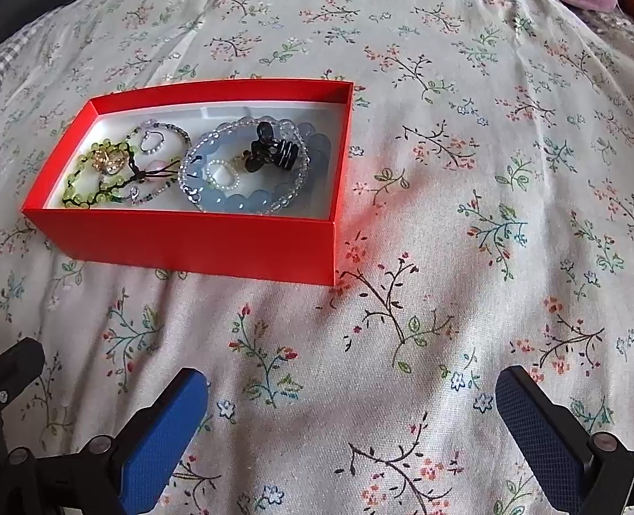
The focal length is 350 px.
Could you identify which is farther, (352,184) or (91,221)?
(352,184)

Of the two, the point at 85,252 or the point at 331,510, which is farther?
the point at 85,252

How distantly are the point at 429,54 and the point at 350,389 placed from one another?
0.279 metres

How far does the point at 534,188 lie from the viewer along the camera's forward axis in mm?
196

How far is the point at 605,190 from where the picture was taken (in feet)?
0.633

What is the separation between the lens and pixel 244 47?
0.276 metres

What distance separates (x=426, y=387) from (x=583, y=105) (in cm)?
30.4

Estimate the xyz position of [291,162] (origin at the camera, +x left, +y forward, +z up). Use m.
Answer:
(0.013, 0.160, 0.045)

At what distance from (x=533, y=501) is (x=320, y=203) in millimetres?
175

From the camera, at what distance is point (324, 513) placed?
0.119m

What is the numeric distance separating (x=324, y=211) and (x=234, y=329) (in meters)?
0.075

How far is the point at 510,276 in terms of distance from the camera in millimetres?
166

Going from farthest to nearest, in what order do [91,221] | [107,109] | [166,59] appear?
[166,59] > [107,109] > [91,221]

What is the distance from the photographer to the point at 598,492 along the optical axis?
38 millimetres

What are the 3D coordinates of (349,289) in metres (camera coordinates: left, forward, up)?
(-0.016, 0.169, -0.016)

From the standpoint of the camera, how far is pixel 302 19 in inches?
11.34

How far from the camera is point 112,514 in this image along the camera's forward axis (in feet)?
0.140

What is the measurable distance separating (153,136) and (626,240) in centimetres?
31.9

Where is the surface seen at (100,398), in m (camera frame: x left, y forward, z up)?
(0.119, 0.148, -0.073)

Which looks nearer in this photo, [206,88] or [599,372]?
[599,372]

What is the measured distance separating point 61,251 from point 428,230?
238 millimetres

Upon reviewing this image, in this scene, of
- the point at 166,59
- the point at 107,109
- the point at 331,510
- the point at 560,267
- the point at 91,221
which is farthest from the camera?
the point at 166,59

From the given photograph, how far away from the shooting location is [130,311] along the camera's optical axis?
17.4cm
